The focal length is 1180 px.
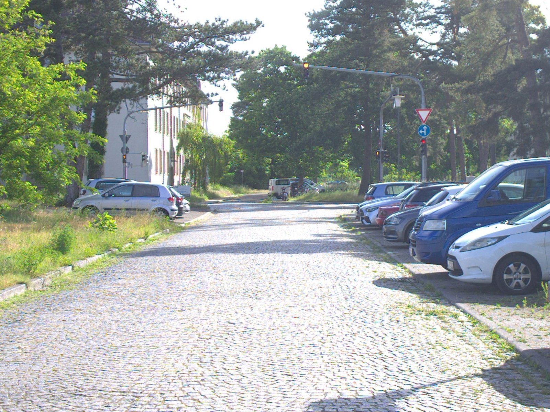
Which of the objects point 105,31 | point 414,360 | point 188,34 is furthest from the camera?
point 188,34

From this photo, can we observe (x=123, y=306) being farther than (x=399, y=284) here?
No

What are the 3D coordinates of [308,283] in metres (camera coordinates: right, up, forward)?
(0.50, -1.16, 17.73)

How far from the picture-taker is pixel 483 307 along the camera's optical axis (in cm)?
1484

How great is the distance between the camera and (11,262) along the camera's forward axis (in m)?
19.0

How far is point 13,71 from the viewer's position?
41.1 m

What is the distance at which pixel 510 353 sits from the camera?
438 inches

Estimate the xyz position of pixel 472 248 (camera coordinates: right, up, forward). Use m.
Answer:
(2.81, -0.61, 16.68)

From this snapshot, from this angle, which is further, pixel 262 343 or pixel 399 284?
pixel 399 284

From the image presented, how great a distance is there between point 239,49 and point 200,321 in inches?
1983

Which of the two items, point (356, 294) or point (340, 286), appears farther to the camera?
point (340, 286)

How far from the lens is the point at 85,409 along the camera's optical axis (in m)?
7.88

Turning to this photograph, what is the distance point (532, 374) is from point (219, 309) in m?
4.89

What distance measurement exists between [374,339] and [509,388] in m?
2.30

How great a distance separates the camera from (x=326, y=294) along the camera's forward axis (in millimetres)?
16050

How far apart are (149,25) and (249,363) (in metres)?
51.9

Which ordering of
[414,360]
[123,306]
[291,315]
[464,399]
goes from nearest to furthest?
1. [464,399]
2. [414,360]
3. [291,315]
4. [123,306]

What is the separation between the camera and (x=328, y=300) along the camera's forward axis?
15351mm

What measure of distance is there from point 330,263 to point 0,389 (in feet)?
43.0

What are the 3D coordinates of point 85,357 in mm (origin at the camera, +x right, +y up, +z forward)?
(-1634, -1303, 10195)

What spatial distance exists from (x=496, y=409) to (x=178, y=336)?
13.4 feet

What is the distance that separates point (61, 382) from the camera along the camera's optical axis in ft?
29.1

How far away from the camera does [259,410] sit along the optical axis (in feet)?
25.7
